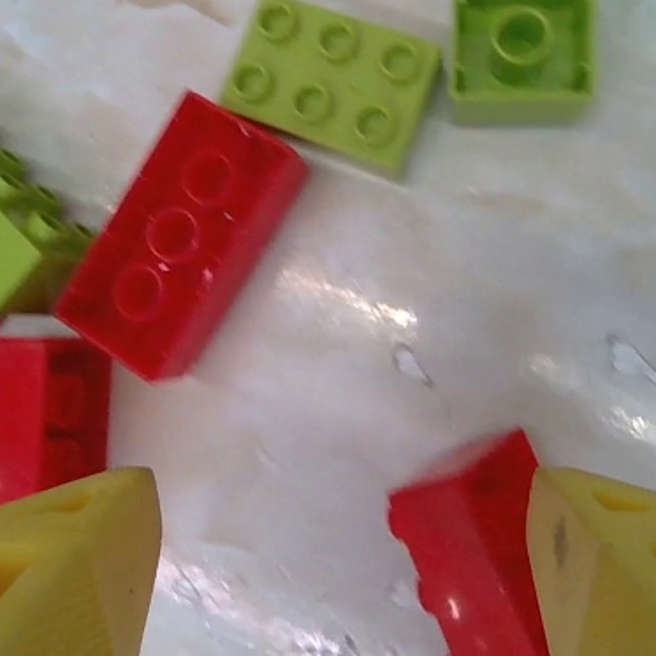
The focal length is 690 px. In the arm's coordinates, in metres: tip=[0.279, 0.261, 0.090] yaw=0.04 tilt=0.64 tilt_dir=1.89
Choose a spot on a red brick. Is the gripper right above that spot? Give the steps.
Red brick: pixel (463, 568)
Where the gripper would land: (406, 434)
Gap right in the image ≈ 0.013 m
Gap up in the image ≈ -0.023 m
Image right, in the arm's axes = (cos(yaw), sin(yaw)) = (cos(0.04), sin(0.04)) = (0.999, 0.040)
Image up, in the arm's axes = (-sin(yaw), cos(yaw)) = (-0.040, 0.999)
Move = gap right × image right + gap up × image up = 0.013 × (0.999, 0.040) + (-0.023) × (-0.040, 0.999) = (0.014, -0.022) m
Goal = tip + move = (0.279, 0.261) + (0.014, -0.022) = (0.293, 0.239) m
Length of the move = √(0.014² + (-0.022)²) = 0.026 m
Lined up (within 0.02 m)? 0.026 ≥ 0.02, so no
